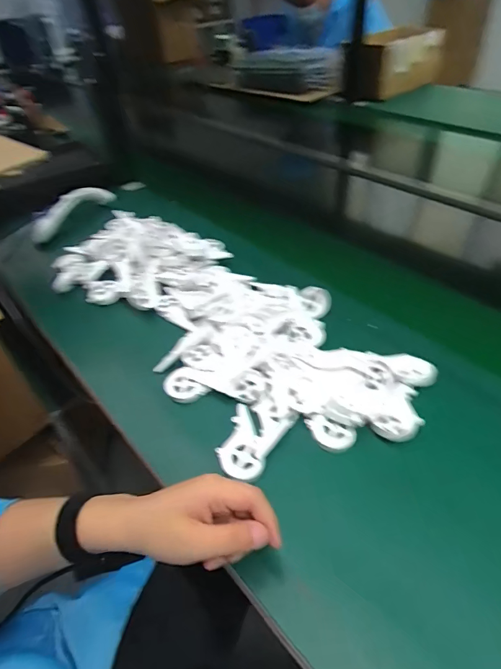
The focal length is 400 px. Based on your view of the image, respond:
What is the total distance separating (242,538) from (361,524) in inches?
9.93

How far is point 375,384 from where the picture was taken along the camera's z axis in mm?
503

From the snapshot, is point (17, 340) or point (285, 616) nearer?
point (285, 616)

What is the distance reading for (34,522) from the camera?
0.367 meters

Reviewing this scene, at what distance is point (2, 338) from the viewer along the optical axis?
2.462 feet

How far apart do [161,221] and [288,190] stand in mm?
1275

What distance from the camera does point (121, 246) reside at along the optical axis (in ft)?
2.266

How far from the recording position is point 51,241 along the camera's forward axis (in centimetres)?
79.8

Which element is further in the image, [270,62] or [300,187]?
[300,187]

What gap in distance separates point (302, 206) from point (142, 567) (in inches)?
70.90

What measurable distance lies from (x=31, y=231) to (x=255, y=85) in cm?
127.0

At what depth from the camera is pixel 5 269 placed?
0.757 m

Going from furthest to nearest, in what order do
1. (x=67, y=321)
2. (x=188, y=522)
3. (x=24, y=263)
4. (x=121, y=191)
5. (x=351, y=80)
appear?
1. (x=351, y=80)
2. (x=121, y=191)
3. (x=24, y=263)
4. (x=67, y=321)
5. (x=188, y=522)

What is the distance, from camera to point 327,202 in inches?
78.89

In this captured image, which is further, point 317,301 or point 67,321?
point 67,321

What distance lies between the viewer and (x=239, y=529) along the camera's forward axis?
324 mm

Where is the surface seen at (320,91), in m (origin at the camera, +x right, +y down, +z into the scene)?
(0.271, -0.935, 1.553)

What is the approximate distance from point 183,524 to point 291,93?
1.689 metres

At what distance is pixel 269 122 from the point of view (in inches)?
64.71

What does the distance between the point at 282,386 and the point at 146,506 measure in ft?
0.716

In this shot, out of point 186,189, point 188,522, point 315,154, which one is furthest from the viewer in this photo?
point 186,189

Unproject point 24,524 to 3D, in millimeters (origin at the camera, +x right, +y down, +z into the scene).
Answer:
(-205, 172, 365)

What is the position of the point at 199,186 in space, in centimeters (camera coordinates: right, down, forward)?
(-25.9, -75.0, 204.3)
